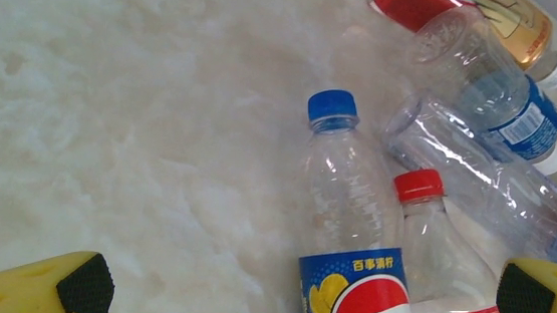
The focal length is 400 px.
(1) Lateral shift needed to align the end effector with the blue-capped Pepsi bottle at (357, 288)? Report lengths in cm.
Solution: Roughly 2.6 centimetres to the right for the blue-capped Pepsi bottle at (357, 288).
(2) State the gripper-frame displacement from the fingertips to the red-capped bottle at (443, 288). Report lengths in cm.
Solution: Roughly 7.7 centimetres to the right, 10.1 centimetres down and 8.8 centimetres forward.
(3) tcp to the blue-capped Pepsi bottle at (357, 288) along the approach axis, how far
Report lengths in cm.
Solution: 6.8 centimetres in the pointing direction.
(4) wrist camera vertical offset from the gripper axis to the blue-capped Pepsi bottle at (357, 288)
Report lengths in cm.
Solution: Just 8.0 centimetres down.
